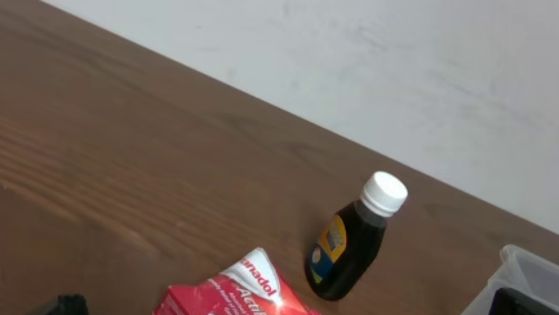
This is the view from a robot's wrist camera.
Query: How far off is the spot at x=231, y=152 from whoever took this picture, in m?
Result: 0.469 m
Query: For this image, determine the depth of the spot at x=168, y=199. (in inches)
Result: 14.4 in
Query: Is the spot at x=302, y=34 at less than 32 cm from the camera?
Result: Nope
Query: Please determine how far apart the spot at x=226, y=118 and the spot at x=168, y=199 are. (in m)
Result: 0.186 m
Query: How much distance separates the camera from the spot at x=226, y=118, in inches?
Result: 20.8 in
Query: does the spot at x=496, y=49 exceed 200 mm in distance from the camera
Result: Yep
